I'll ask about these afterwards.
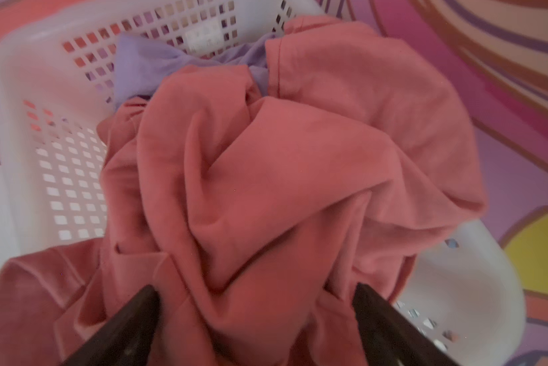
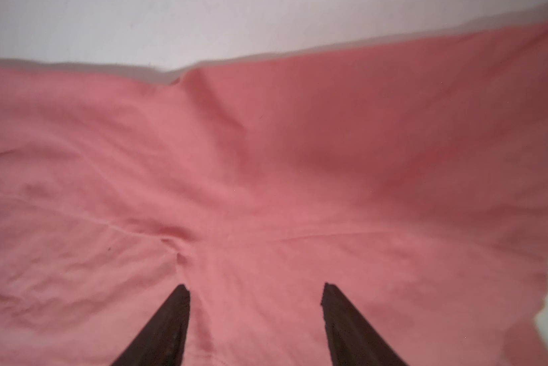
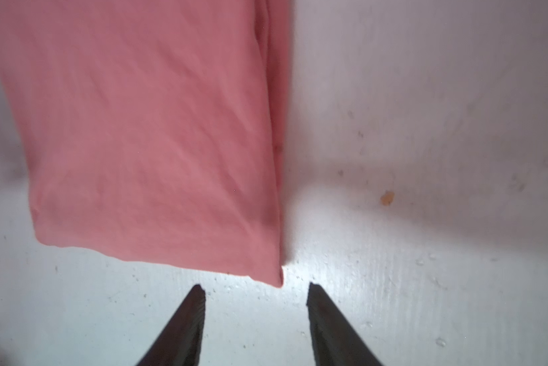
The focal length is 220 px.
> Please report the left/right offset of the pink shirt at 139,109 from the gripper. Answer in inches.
left: 3.0 inches
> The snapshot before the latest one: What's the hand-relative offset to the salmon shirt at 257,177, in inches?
right: 0.2 inches, up: 0.2 inches and forward: 3.5 inches
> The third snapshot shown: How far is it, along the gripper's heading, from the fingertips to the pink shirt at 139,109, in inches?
about 3.6 inches
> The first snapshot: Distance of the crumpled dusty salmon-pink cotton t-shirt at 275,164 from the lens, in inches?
about 4.6 inches
